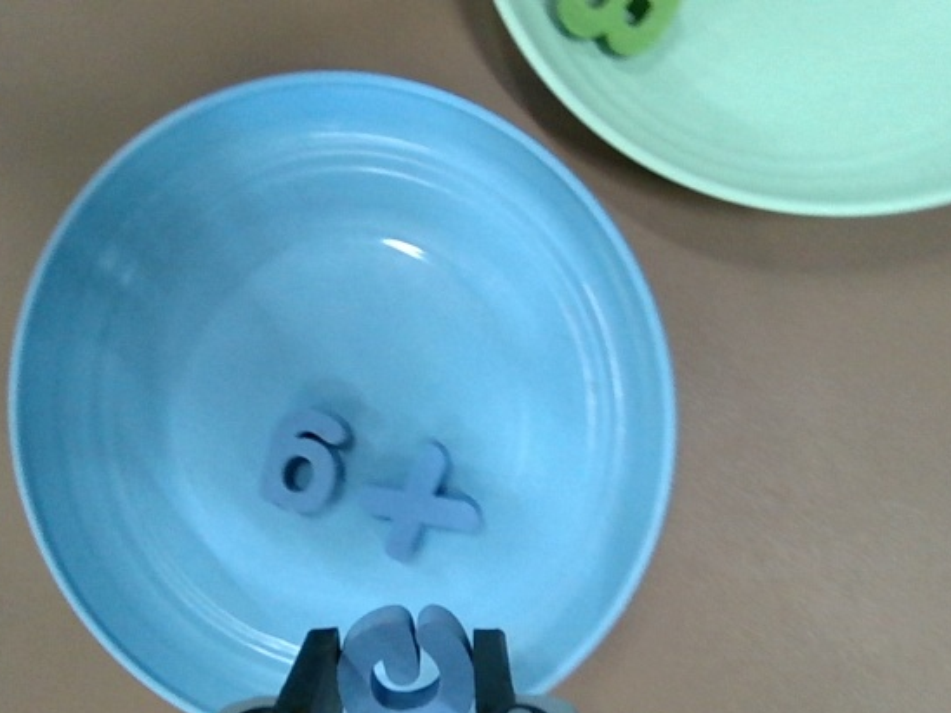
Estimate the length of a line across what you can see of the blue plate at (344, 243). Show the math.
Real span ≈ 19.8 cm
Edge pixels: (13, 416), (667, 362)
Span in pixels = sqrt((667 - 13)^2 + (416 - 362)^2) = 656 px
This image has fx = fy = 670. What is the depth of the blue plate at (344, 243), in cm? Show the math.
Depth = focal length * real span / span in pixels = 670 * 19.8 / 656 = 20.2 cm
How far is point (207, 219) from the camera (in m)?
0.214
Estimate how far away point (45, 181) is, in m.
0.228
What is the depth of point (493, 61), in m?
0.206
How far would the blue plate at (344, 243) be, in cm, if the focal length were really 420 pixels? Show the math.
Depth = focal length * real span / span in pixels = 420 * 19.8 / 656 = 12.7 cm
